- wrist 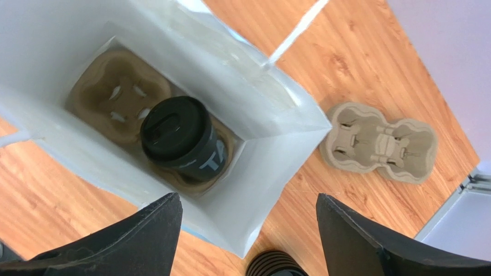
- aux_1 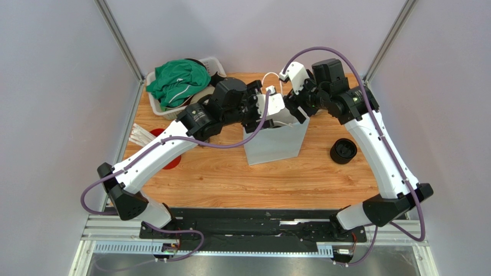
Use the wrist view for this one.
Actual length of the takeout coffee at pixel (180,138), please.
about 0.119 metres

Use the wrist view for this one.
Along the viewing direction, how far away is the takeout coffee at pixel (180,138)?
about 0.322 metres

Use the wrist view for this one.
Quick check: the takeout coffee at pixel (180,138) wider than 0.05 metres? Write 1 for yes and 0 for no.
1

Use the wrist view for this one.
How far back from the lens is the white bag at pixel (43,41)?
about 0.271 metres

